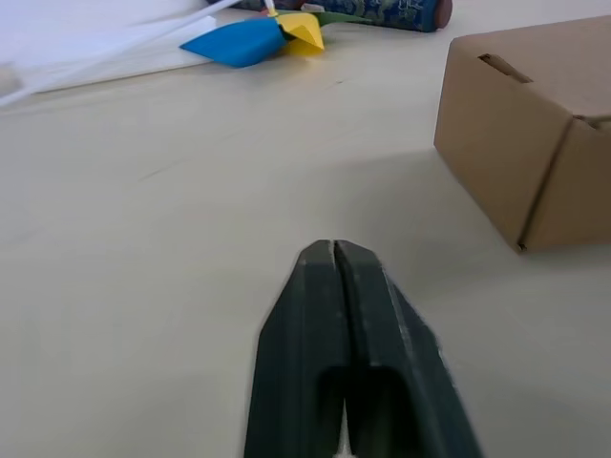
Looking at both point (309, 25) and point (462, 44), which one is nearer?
point (462, 44)

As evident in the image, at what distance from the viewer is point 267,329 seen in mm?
67

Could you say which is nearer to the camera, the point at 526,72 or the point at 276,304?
the point at 276,304

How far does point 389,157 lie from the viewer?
0.656 ft

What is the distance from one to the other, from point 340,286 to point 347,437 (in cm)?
2.9

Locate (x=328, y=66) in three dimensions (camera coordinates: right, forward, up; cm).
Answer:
(1.9, 30.5, 13.4)

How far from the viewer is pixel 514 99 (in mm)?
141

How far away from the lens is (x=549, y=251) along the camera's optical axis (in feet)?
0.457

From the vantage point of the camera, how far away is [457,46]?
171 mm

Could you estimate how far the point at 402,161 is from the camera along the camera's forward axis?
19.6 centimetres

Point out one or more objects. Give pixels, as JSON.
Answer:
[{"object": "small brown cardboard box", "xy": [530, 135]}]

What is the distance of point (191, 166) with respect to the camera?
0.715 ft

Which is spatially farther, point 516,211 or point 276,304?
point 516,211

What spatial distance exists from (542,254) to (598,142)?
0.044 metres

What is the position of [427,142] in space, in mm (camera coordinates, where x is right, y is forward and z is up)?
(68, 208, 49)

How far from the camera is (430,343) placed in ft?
0.204

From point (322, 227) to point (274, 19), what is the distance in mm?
258

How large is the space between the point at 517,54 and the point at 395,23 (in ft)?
0.801
